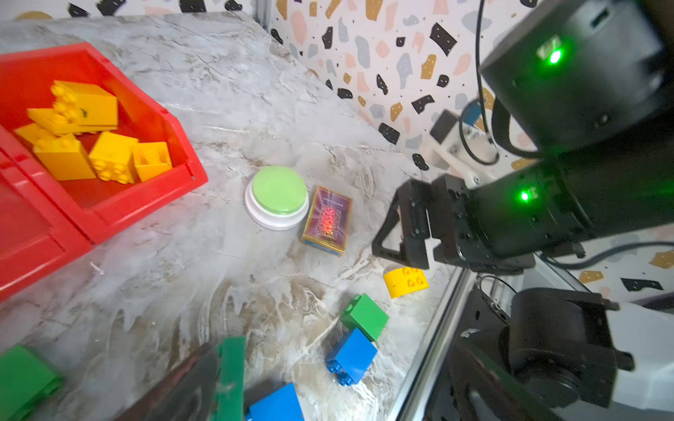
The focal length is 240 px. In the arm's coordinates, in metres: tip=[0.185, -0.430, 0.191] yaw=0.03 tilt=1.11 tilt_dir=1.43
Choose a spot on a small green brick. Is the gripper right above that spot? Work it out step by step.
Small green brick: pixel (363, 314)
Spot straight below the gripper: (271, 384)
Offset right in the image ≈ 0.089 m
Offset up in the image ≈ 0.060 m
Image right, in the arm's axes = (cos(yaw), sin(yaw)) = (cos(0.03), sin(0.03)) = (1.000, 0.030)
Image up, in the arm's axes = (-sin(yaw), cos(yaw)) = (-0.030, 1.000)
Move = offset right * image right + offset up * image up = 0.089 * (1.000, 0.030) + 0.060 * (-0.030, 1.000) = (0.087, 0.063) m
Target = tip + move = (0.185, -0.430) + (0.087, 0.063) = (0.272, -0.367) m
Length of the move = sqrt(0.087^2 + 0.063^2) = 0.107 m
Lined up (within 0.02 m)? 0.107 >= 0.02, so no
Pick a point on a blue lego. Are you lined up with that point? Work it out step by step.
Blue lego: pixel (349, 360)
Spot straight below the gripper: (271, 384)
Offset right in the image ≈ 0.071 m
Offset up in the image ≈ 0.019 m
Image right, in the arm's axes = (cos(yaw), sin(yaw)) = (cos(0.03), sin(0.03)) = (1.000, 0.030)
Image up, in the arm's axes = (-sin(yaw), cos(yaw)) = (-0.030, 1.000)
Move = offset right * image right + offset up * image up = 0.071 * (1.000, 0.030) + 0.019 * (-0.030, 1.000) = (0.070, 0.021) m
Target = tip + move = (0.185, -0.430) + (0.070, 0.021) = (0.255, -0.409) m
Length of the move = sqrt(0.070^2 + 0.021^2) = 0.073 m
Lined up (within 0.02 m)? 0.073 >= 0.02, so no
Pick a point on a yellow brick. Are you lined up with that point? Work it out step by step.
Yellow brick: pixel (111, 158)
Spot straight below the gripper: (271, 384)
Offset right in the image ≈ -0.199 m
Offset up in the image ≈ 0.185 m
Image right, in the arm's axes = (cos(yaw), sin(yaw)) = (cos(0.03), sin(0.03)) = (1.000, 0.030)
Image up, in the arm's axes = (-sin(yaw), cos(yaw)) = (-0.030, 1.000)
Move = offset right * image right + offset up * image up = -0.199 * (1.000, 0.030) + 0.185 * (-0.030, 1.000) = (-0.205, 0.179) m
Target = tip + move = (0.185, -0.430) + (-0.205, 0.179) = (-0.020, -0.251) m
Length of the move = sqrt((-0.205)^2 + 0.179^2) = 0.272 m
Lined up (within 0.02 m)? 0.272 >= 0.02, so no
